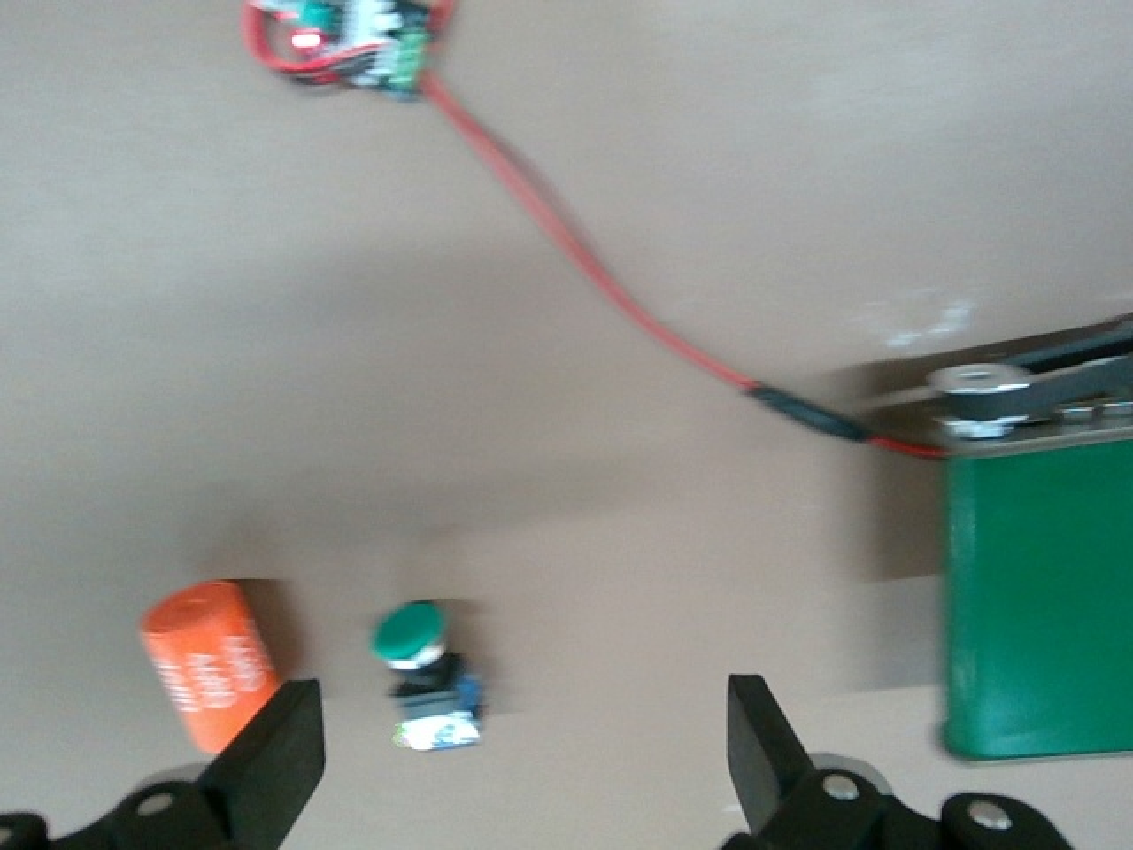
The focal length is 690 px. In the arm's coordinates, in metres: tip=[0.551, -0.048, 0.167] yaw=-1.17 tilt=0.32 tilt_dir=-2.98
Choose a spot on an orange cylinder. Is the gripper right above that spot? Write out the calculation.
Orange cylinder: at (206, 650)
Where the gripper would land: (577, 420)
Offset right in the picture ≈ -0.186 m
Offset up in the picture ≈ -0.109 m
Picture right, in the arm's axes = (cos(yaw), sin(yaw)) = (cos(-1.17), sin(-1.17)) = (0.390, -0.921)
Picture up, in the arm's axes = (-sin(yaw), cos(yaw)) = (0.921, 0.390)
Move = offset right * picture right + offset up * picture up = -0.186 * (0.390, -0.921) + (-0.109) * (0.921, 0.390) = (-0.173, 0.129) m
Goal = tip + move = (0.551, -0.048) + (-0.173, 0.129) = (0.378, 0.081) m
Distance to move = sqrt((-0.173)^2 + 0.129^2) = 0.216 m
Lined up (within 0.02 m)? 0.216 >= 0.02, so no
